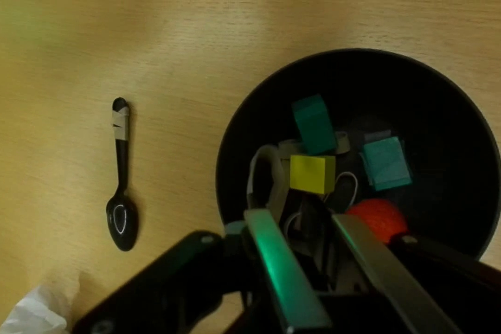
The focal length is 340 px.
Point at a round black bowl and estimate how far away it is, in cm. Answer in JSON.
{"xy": [447, 121], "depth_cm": 21.7}
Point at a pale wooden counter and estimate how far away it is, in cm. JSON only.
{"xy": [183, 70], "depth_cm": 33.9}
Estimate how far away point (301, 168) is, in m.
0.266
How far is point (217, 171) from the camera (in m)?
0.244
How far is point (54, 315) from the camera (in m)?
0.319
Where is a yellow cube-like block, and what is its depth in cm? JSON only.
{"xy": [312, 174], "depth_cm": 26.0}
